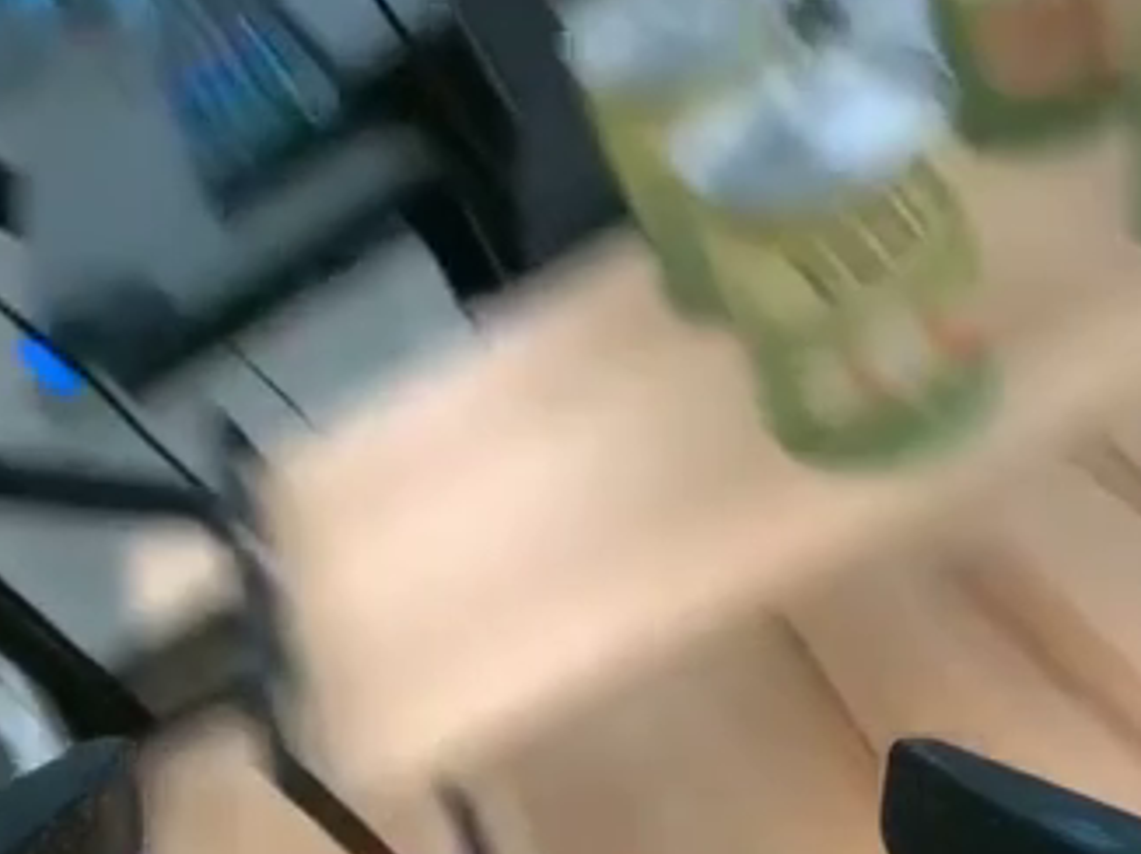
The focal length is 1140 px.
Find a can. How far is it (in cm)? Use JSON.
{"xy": [838, 239], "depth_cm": 27.8}
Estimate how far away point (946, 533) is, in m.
0.49
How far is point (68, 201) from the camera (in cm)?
105.1
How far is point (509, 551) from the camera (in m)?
0.39
